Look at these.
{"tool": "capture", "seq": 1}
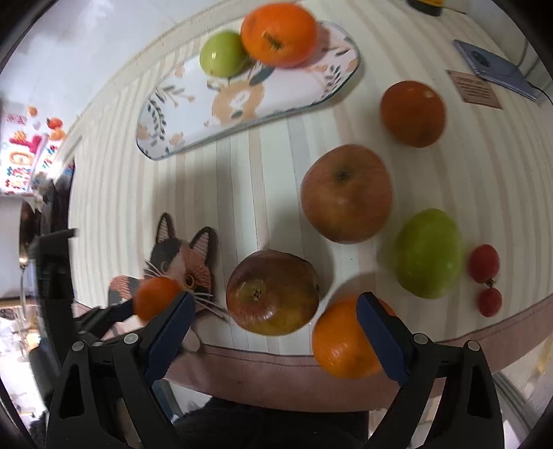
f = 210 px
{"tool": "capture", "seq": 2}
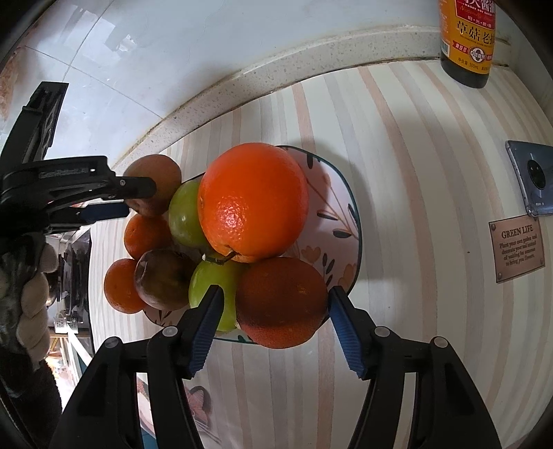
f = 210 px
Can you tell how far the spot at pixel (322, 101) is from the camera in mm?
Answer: The estimated depth of the spot at pixel (322, 101) from the camera is 190 millimeters.
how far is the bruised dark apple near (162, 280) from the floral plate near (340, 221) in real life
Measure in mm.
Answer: The 3D distance between the floral plate near (340, 221) and the bruised dark apple near (162, 280) comes to 151 millimeters.
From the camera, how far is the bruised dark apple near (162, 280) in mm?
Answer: In camera coordinates, the bruised dark apple near (162, 280) has a depth of 163 millimeters.
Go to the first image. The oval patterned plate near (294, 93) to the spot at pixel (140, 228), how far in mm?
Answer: Measured in 3D, the distance from the oval patterned plate near (294, 93) to the spot at pixel (140, 228) is 242 millimeters.
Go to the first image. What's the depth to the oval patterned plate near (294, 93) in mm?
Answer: In camera coordinates, the oval patterned plate near (294, 93) has a depth of 171 millimeters.
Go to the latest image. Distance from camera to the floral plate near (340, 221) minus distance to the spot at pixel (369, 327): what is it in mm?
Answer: The difference in camera distance, the floral plate near (340, 221) minus the spot at pixel (369, 327), is 64 millimeters.
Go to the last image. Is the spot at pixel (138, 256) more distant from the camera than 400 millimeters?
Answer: no
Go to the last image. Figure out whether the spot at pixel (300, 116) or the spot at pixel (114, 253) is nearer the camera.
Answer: Of the spot at pixel (114, 253) and the spot at pixel (300, 116), the camera is closer to the spot at pixel (300, 116).
